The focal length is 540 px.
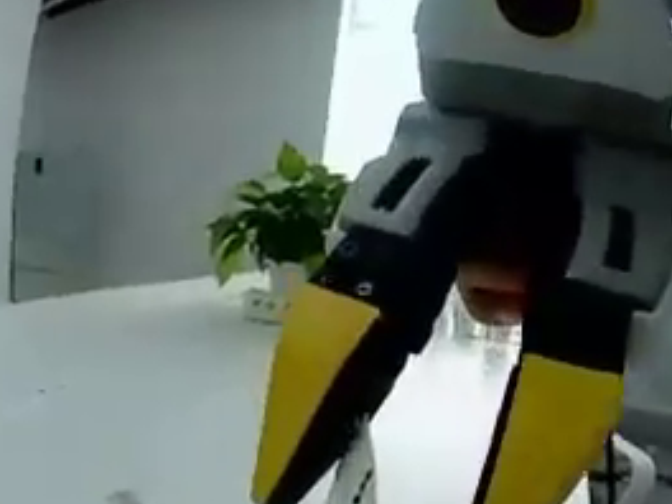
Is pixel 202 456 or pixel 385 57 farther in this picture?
pixel 385 57

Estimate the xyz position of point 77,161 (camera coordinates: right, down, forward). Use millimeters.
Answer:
(-1577, -641, 3071)

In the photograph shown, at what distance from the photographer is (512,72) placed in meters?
0.14

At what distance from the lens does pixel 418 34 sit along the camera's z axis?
0.15m

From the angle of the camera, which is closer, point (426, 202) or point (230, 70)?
point (426, 202)

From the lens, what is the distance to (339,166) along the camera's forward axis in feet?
8.46

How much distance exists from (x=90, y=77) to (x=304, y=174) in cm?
256.8

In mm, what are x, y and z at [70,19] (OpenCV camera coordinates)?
(-1768, -1739, 3181)

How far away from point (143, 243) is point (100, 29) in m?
1.52

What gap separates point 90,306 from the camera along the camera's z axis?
111.0cm

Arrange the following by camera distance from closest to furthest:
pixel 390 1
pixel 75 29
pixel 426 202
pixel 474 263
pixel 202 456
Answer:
pixel 426 202
pixel 474 263
pixel 202 456
pixel 390 1
pixel 75 29

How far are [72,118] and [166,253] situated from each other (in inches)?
47.18

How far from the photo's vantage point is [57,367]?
2.164 feet

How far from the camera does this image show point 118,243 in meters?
2.96

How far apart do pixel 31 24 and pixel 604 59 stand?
10.230 ft

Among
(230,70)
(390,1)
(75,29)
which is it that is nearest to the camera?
(390,1)

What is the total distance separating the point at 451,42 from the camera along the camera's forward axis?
141mm

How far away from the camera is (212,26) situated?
2808 mm

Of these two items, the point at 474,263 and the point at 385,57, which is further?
the point at 385,57

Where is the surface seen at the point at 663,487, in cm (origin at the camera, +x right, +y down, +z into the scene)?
(82.9, 52.8, 106.4)

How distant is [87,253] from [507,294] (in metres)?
3.25

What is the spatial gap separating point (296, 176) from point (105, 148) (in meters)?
2.26

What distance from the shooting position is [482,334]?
115.9 cm
